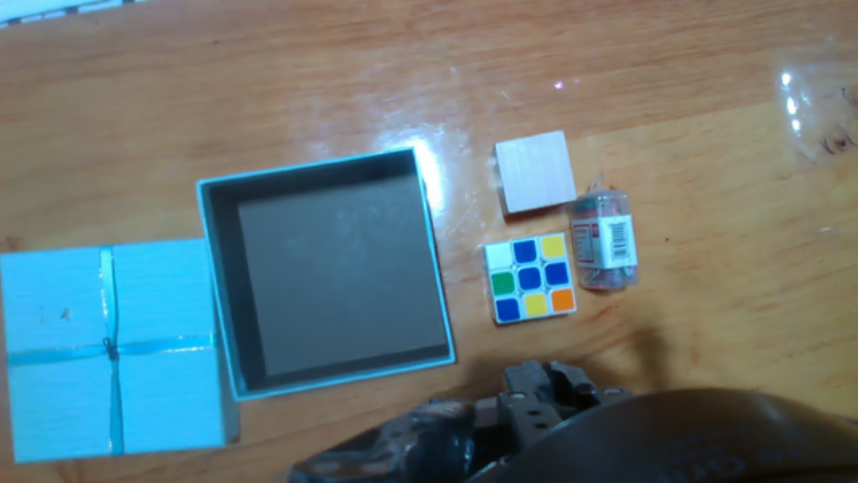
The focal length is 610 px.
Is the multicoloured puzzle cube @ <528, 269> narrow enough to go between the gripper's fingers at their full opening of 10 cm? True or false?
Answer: True
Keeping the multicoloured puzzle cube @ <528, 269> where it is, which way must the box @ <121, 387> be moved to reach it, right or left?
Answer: right
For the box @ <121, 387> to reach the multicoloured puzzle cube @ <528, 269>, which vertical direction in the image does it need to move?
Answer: up
